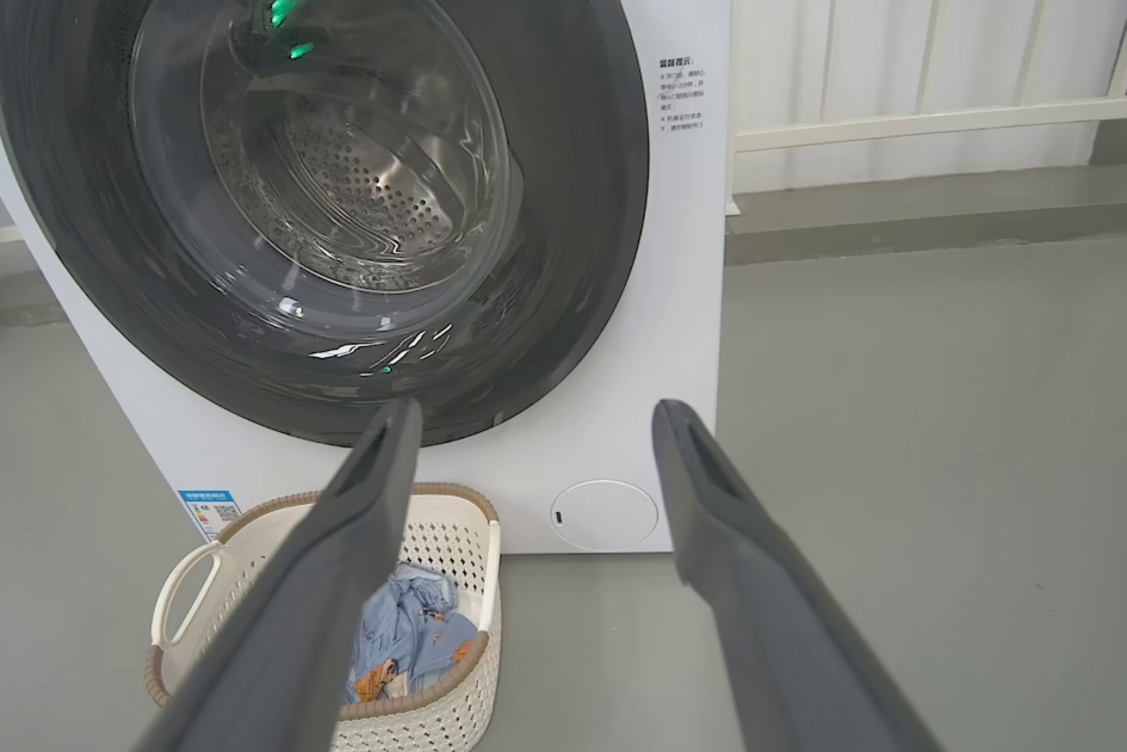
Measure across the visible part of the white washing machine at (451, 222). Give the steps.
Actual span ≈ 56.8 cm
Endpoints: (16, 222), (722, 222)
Span in the image = 722 − 16 = 706 px
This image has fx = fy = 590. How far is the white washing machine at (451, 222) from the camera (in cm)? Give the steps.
Depth = focal length × actual span ÷ span in the image = 590 × 56.8 ÷ 706 = 47.5 cm
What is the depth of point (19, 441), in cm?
100.2
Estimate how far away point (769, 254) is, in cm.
118.7
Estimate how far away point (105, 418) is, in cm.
102.3
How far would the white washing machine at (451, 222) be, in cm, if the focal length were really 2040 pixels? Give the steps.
Depth = focal length × actual span ÷ span in the image = 2040 × 56.8 ÷ 706 = 164.1 cm
